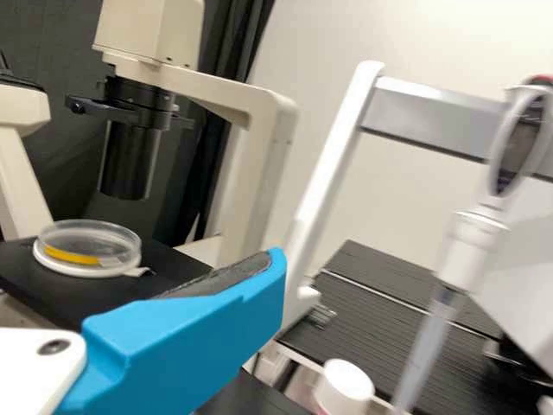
### From the camera's point of view, which is nearer: the spot at pixel <506, 360> or the spot at pixel <409, 389>?
A: the spot at pixel <409, 389> B: the spot at pixel <506, 360>
A

### What's the depth to the spot at pixel <248, 193>?
A: 543 mm B: 318 mm
B

### Report the depth value at the spot at pixel <319, 322>.
A: 4750 mm B: 458 mm C: 2177 mm D: 998 mm
B

### What depth would a depth sensor at the camera report for the spot at pixel <249, 161>?
A: 315 mm B: 495 mm
A

### What's the straight distance from the spot at pixel <409, 389> over to the spot at pixel <506, 360>?
A: 217 mm B: 149 mm
A

### Quick check: how far is the spot at pixel <248, 193> from the spot at pixel <249, 161>?
A: 26 mm B: 13 mm
A

